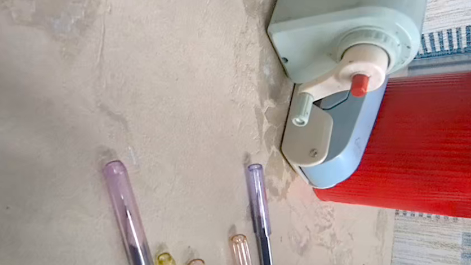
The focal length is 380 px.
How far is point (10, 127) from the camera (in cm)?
12.0
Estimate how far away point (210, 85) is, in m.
0.206
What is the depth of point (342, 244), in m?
0.411
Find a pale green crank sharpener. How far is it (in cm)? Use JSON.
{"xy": [344, 28], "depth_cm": 22.0}
